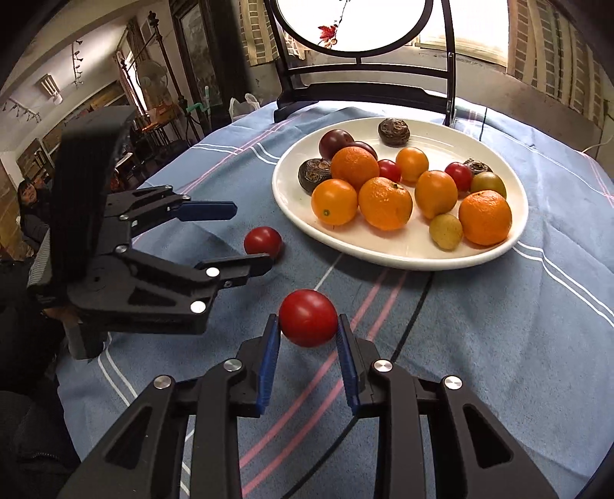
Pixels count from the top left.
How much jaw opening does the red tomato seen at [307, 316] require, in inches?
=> 1.1 in
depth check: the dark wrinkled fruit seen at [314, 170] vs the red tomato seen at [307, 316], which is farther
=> the dark wrinkled fruit
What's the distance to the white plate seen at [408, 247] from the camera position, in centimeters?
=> 16.8 cm
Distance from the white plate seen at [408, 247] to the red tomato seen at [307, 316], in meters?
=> 0.103 m
